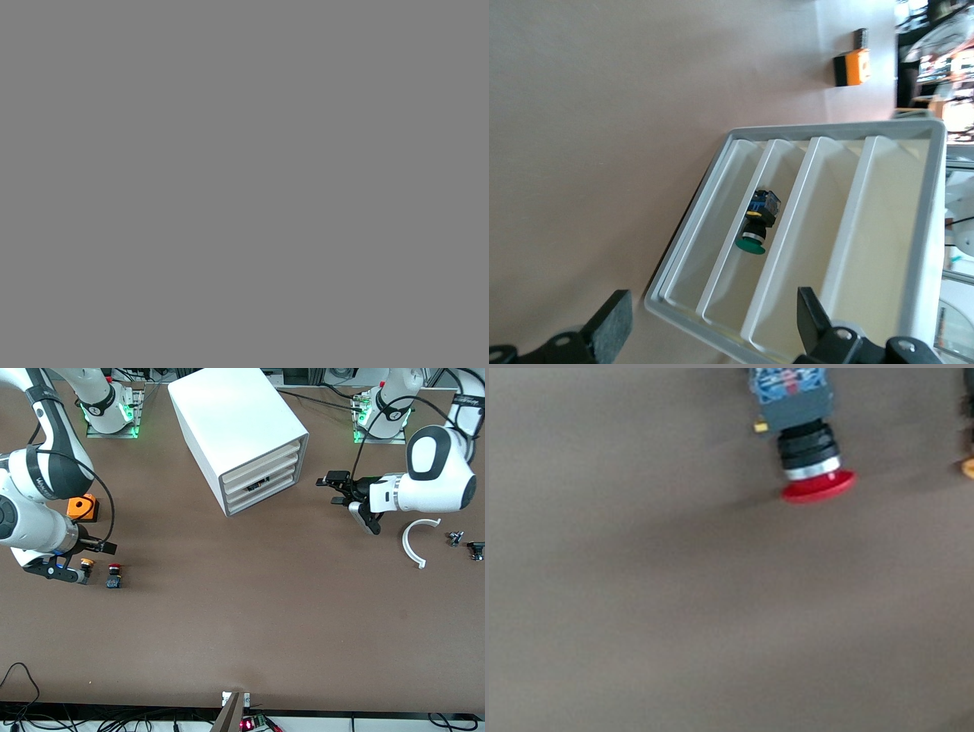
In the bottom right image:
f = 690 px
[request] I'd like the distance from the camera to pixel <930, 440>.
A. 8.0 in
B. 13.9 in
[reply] B. 13.9 in
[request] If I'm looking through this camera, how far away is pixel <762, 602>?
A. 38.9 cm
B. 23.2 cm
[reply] A. 38.9 cm
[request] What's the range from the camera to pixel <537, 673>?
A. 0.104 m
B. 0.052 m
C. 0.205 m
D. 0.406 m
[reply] D. 0.406 m
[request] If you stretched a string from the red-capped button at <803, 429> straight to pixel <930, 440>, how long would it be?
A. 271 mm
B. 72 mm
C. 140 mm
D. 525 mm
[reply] B. 72 mm
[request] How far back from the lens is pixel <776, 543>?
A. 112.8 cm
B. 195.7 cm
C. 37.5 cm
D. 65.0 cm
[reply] C. 37.5 cm
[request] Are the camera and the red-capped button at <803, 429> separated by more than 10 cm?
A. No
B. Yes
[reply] B. Yes
